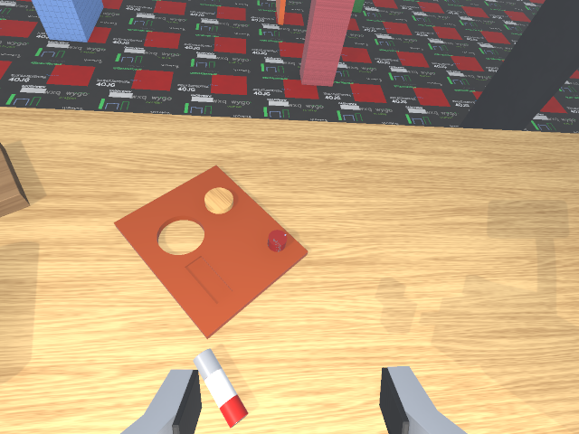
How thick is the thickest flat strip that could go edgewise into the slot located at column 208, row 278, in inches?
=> Approx. 0.8 in.
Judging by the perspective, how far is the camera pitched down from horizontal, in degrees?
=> Approx. 55 deg.
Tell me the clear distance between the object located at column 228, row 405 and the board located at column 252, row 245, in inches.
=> Approx. 0.5 in.
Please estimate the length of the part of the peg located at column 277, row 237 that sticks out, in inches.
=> Approx. 0.5 in.
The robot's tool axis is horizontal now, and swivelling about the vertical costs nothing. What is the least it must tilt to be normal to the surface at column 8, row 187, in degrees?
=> Approx. 90 deg.
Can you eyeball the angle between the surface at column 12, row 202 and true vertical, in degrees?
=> Approx. 1 deg.
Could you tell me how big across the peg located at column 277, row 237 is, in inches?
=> Approx. 0.8 in.
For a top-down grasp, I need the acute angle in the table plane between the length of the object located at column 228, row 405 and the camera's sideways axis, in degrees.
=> Approx. 53 deg.
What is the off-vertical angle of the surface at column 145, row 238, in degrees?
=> Approx. 90 deg.
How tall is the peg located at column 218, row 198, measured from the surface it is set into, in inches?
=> Approx. 0.3 in.
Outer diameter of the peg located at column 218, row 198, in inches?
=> Approx. 1.3 in.
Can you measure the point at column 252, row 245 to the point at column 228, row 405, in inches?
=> Approx. 6.3 in.
